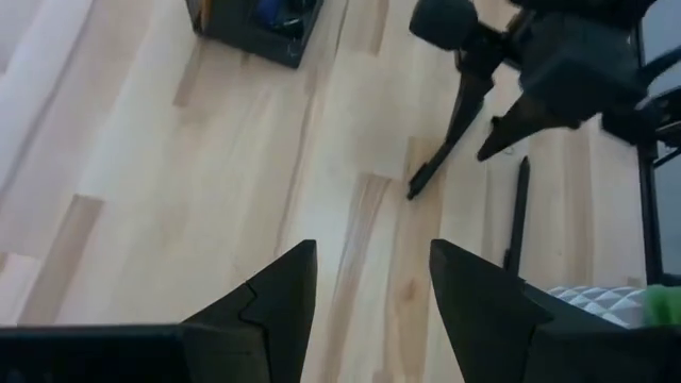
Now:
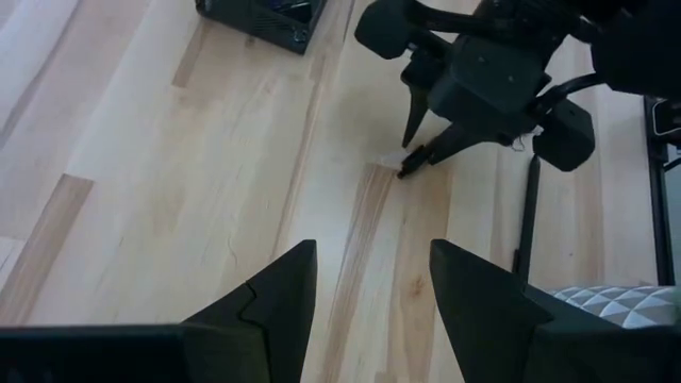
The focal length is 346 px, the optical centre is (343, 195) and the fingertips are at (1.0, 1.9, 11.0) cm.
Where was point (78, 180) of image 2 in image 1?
[88, 200]
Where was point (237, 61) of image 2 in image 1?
[234, 78]
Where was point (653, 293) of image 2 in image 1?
[629, 294]
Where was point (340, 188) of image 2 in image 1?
[336, 197]
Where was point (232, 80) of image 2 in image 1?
[229, 97]
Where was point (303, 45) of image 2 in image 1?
[297, 58]
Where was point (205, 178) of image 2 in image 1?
[207, 193]
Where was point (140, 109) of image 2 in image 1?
[145, 129]
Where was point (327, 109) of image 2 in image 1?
[321, 123]
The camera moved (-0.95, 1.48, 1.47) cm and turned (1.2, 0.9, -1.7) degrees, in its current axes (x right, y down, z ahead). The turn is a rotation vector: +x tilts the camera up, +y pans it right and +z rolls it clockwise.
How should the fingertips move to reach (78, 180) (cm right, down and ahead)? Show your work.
In image 1: (88, 200)
Lens distortion: small
Corrected for the turn = (88, 200) rotated by (-1.2, -0.9, 1.7) degrees = (79, 200)
Parallax in y = 200 - 180 = 20 px
Pixels from centre = 200 - 195 = 5 px
Depth = (focal length * move down - pixels from centre * move ahead) / parallax = (346 * 1.48 - 5 * 1.47) / 20 = (512.08 - 7.35) / 20 = 504.73 / 20 = 25.2 cm
Right of the camera: about -19.6 cm
Down from the camera: about -1.1 cm
Offset = (right, down, depth) - fingertips = (-19.6, -1.1, 25.2) - (1.0, 1.9, 11.0) = (-20.6, -3.0, 14.2) cm
Would closing now pinch that exact spot? no
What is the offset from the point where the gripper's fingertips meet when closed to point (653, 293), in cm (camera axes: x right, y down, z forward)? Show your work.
In image 1: (629, 294)
Lens distortion: small
Corrected for the turn = (629, 294) rotated by (-1.2, -0.9, 1.7) degrees = (619, 309)
Parallax in x = 619 - 653 = -34 px
Pixels from centre = 619 - 343 = 276 px
Depth = (focal length * move right - pixels from centre * move ahead) / parallax = (346 * (-0.95) - 276 * 1.47) / (-34) = (-328.7 - 405.72) / (-34) = -734.42 / (-34) = 21.6 cm
Right of the camera: about 19.7 cm
Down from the camera: about 6.2 cm
Offset = (right, down, depth) - fingertips = (19.7, 6.2, 21.6) - (1.0, 1.9, 11.0) = (18.7, 4.3, 10.6) cm
Would closing now pinch that exact spot? no
